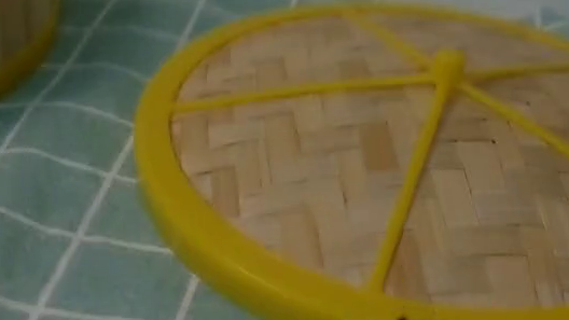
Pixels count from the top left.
line length the spot at pixel (359, 169) to the spot at pixel (191, 23) (centimeters): 18
the spot at pixel (376, 311) ↔ the spot at pixel (11, 56) distance (centimeters): 21
distance from camera to the spot at pixel (376, 311) (centimeters): 33
proximity winner the spot at pixel (158, 197) vs the spot at pixel (11, 56): spot at pixel (158, 197)
estimated 3D distance, the spot at pixel (14, 289) to the spot at pixel (158, 197) (centimeters): 6
estimated depth of the spot at pixel (359, 169) (centimeters): 38
camera-to-spot at pixel (14, 289) distance (centimeters): 35
